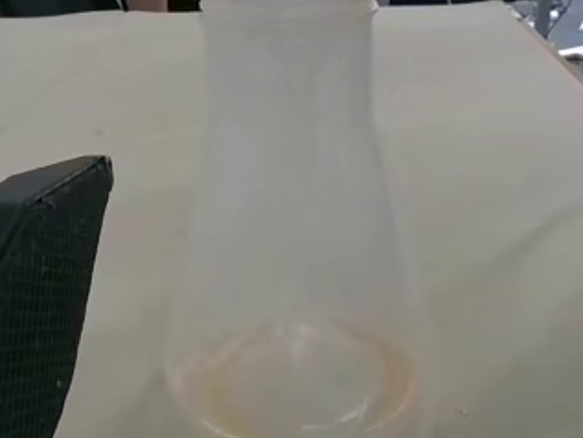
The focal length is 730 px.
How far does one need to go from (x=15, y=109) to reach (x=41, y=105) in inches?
0.66

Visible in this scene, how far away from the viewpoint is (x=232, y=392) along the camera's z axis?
23.3 cm

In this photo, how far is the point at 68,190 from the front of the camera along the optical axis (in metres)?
0.084

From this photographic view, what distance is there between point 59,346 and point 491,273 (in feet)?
0.762

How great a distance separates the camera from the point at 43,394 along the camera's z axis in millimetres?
77

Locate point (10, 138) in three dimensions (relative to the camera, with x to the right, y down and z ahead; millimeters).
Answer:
(-172, -49, 440)

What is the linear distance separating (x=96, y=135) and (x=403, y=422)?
0.288 metres

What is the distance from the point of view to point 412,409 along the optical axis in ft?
0.740

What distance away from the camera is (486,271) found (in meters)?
0.290

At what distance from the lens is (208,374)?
0.240 metres

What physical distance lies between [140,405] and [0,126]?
292mm

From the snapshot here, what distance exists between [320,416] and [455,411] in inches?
1.60

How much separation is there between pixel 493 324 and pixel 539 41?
390 mm

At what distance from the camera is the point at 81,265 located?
8.8 cm

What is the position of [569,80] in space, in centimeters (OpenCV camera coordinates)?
(19.4, -9.8, 49.6)

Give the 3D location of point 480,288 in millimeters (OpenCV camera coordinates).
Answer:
(72, 26, 279)

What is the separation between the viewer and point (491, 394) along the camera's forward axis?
23.0 cm

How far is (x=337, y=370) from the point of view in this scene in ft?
0.785
